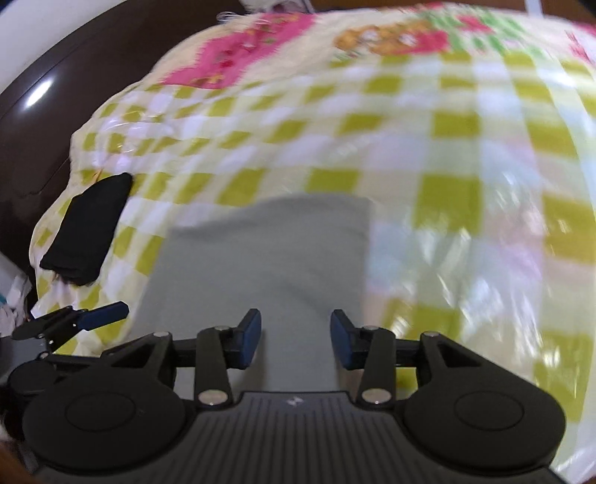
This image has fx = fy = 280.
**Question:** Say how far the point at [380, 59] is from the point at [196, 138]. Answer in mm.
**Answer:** About 383 millimeters

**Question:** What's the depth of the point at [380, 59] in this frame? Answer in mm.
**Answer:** About 394 millimeters

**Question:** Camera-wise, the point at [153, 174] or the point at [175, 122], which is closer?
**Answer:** The point at [153, 174]

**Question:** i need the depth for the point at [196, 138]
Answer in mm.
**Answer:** About 494 millimeters

